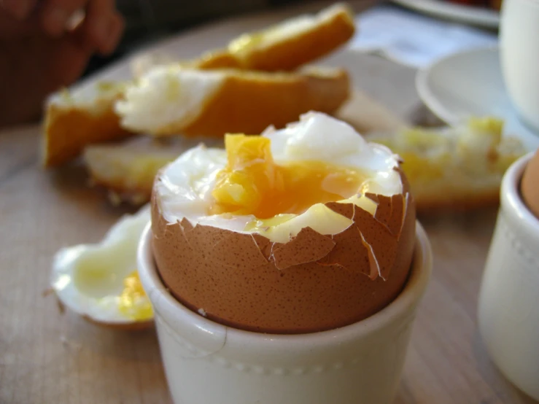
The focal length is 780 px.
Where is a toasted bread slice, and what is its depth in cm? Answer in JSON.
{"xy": [227, 99], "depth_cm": 24.9}
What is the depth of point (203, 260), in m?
0.129
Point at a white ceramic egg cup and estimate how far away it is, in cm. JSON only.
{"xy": [284, 356], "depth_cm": 12.8}
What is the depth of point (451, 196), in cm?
22.7
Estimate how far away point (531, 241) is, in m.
0.147
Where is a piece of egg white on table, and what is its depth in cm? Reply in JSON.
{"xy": [106, 277], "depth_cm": 19.4}
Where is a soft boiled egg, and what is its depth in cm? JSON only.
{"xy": [285, 228], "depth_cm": 12.5}
